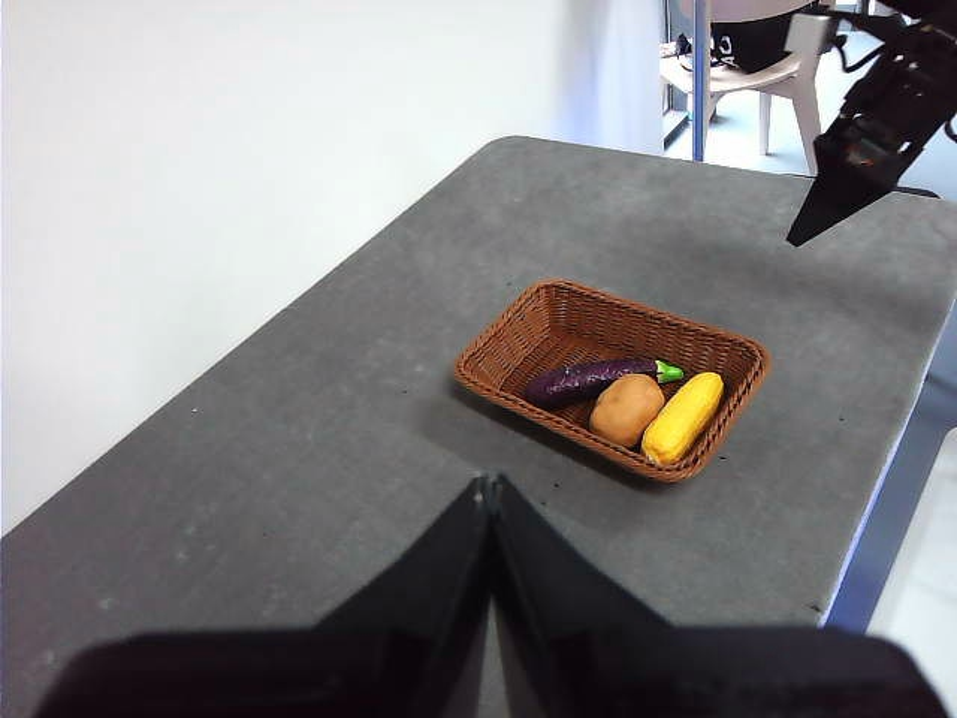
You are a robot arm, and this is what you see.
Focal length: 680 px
Do you know how wide the orange-brown potato is? Roughly is fine. Reply in plain English.
Answer: I'd estimate 5 cm.
Ranking the yellow corn cob and the chair by distance from the camera, which comes out farther? Reply in plain English.
Answer: Farther: the chair
What's the actual width across the yellow corn cob? Roughly is fine. Reply in plain English.
Answer: 4 cm
wondering how long the orange-brown potato is
Roughly is fine. Reply in plain English.
Answer: It's 8 cm long.
Depth estimate for the orange-brown potato, please. Roughly is fine. Reply in plain English.
Answer: The orange-brown potato sits about 66 cm away.
From where this photo was taken, how far away is the brown wicker basket? Roughly is fine. Reply in plain English.
Answer: Approximately 71 cm.
